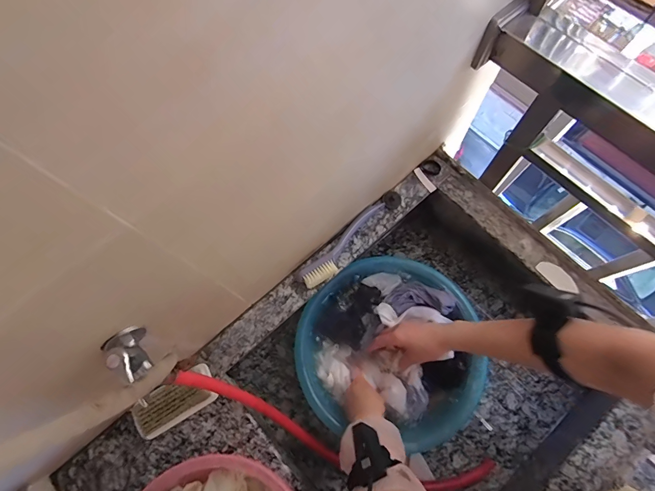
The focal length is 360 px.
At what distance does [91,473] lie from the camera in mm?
593

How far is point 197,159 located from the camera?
0.575 m

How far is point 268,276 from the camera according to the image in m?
0.686

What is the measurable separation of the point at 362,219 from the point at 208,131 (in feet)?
1.061

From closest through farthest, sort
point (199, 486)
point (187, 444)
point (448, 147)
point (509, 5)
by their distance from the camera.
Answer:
point (509, 5), point (199, 486), point (187, 444), point (448, 147)

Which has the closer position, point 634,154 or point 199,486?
point 634,154

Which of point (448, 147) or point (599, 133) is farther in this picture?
point (448, 147)

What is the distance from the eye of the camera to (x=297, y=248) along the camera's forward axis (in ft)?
2.309

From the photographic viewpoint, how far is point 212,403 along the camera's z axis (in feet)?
2.030

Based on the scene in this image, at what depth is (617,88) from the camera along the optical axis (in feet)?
1.453

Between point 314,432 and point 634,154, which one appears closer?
point 634,154

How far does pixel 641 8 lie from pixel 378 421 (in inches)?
26.18

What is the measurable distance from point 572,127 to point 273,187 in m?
0.468

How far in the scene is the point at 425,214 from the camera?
2.917 feet

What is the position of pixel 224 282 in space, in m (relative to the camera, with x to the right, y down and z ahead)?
(-0.185, 0.067, 0.649)

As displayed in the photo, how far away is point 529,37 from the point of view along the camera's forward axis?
0.480 meters

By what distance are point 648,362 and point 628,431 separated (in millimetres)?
301

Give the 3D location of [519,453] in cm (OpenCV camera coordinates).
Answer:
(37.9, 41.2, 71.7)

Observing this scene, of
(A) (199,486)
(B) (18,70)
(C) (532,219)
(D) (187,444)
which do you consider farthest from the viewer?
(C) (532,219)

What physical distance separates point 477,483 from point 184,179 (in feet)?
2.561

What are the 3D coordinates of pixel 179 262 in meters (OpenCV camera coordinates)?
(-0.242, 0.027, 0.590)

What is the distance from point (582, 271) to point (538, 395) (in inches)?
11.01

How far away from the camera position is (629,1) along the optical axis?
18.71 inches
